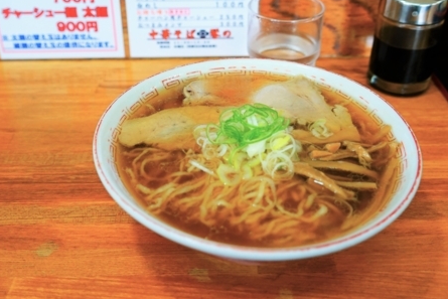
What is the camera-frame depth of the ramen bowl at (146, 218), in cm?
40.0
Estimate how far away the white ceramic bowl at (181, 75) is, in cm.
40.0
